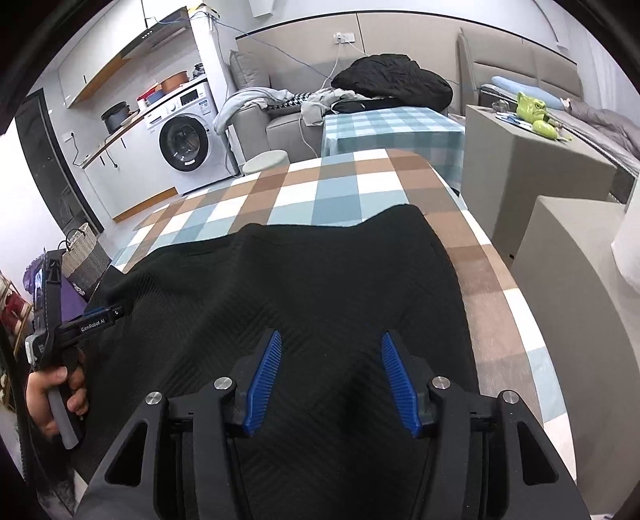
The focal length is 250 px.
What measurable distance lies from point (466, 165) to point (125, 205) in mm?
3289

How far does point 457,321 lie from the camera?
0.534 feet

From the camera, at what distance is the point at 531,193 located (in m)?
0.47

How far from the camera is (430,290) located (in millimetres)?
185

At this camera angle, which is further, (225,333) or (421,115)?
(421,115)

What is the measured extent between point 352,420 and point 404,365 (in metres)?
0.08

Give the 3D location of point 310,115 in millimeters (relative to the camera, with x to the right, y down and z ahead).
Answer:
(-124, -1064, 1344)

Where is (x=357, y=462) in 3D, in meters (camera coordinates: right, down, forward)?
(0.018, 0.114, 0.119)

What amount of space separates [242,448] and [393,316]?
148 millimetres

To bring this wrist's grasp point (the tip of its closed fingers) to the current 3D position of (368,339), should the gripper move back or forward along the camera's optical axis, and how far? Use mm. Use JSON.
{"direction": "forward", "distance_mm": 44}

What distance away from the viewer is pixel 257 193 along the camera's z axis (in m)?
0.42

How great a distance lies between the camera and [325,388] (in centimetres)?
15.3

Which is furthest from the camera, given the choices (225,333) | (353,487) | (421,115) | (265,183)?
(421,115)

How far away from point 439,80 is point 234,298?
185.1 cm

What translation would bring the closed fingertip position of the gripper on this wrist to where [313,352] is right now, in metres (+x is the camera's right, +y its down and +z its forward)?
(-0.013, 0.020, 0.049)

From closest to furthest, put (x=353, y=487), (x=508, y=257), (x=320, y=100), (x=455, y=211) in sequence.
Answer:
1. (x=353, y=487)
2. (x=455, y=211)
3. (x=508, y=257)
4. (x=320, y=100)

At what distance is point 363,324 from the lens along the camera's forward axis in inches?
7.29

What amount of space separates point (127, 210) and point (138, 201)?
0.838 feet

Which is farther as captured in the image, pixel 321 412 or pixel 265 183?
pixel 265 183

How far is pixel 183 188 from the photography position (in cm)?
195.3

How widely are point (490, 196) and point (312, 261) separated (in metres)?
0.65

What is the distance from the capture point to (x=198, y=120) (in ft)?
4.71

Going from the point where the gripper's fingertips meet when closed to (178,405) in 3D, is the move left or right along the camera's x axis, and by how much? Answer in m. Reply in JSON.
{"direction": "left", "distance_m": 0.054}

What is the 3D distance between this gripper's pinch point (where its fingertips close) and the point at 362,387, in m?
0.05

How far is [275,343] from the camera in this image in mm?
110

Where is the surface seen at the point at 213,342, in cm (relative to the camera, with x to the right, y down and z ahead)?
(-10.6, 5.9, 20.2)
